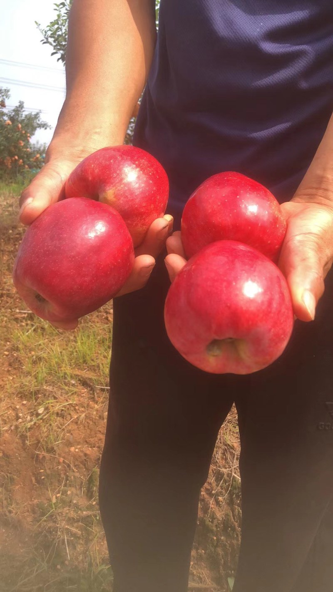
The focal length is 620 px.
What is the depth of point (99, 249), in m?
0.448
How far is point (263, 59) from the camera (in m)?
0.455
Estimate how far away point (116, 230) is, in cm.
46.3
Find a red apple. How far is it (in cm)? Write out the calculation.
Position in the image: (229, 310)
Edge pixels: (219, 241), (237, 373)
Apparent size = sqrt((237 - 219)**2 + (373 - 241)**2) = 133 px
Physical size ~ 8.5 cm
Depth = focal length * physical size / apparent size = 620 * 8.5 / 133 = 39.6 cm
